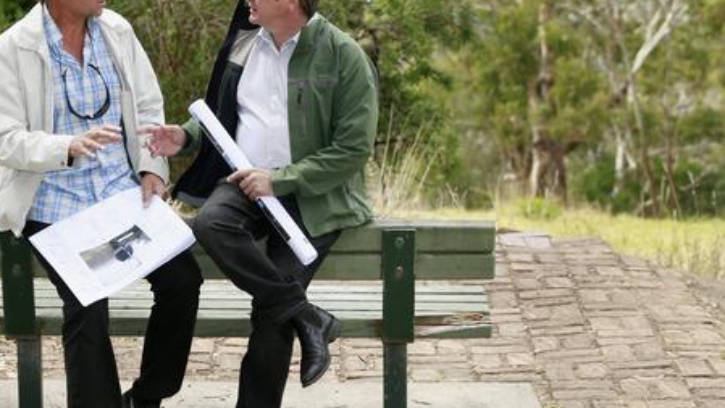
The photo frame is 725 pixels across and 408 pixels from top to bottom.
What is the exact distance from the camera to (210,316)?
5.11m

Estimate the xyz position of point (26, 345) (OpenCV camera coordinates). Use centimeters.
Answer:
(-111, 47, 525)

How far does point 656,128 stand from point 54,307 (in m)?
27.7

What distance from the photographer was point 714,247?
9.22 metres

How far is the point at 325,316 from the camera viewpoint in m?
4.99

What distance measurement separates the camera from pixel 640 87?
104 feet

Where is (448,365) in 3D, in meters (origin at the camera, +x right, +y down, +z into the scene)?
(0.35, 0.66, 6.53)

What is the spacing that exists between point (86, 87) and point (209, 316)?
0.84 meters

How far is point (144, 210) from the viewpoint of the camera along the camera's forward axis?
4751 mm

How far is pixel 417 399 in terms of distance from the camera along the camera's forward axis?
5.82 metres

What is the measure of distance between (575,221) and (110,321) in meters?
7.83

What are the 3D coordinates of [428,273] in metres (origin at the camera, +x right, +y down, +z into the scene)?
(0.21, 0.22, 5.15)

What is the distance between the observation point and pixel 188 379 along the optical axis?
243 inches

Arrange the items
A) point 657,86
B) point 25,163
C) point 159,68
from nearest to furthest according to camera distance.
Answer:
point 25,163, point 159,68, point 657,86

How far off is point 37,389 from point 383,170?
549cm

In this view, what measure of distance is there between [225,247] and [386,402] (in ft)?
3.11

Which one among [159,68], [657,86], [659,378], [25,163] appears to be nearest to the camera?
[25,163]

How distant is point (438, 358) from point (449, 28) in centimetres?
819

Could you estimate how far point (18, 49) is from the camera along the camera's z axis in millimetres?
4684

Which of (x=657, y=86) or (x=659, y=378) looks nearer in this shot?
(x=659, y=378)

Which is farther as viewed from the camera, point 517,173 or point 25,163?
point 517,173

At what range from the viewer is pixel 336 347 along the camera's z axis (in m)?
6.78

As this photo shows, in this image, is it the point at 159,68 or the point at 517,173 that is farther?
the point at 517,173
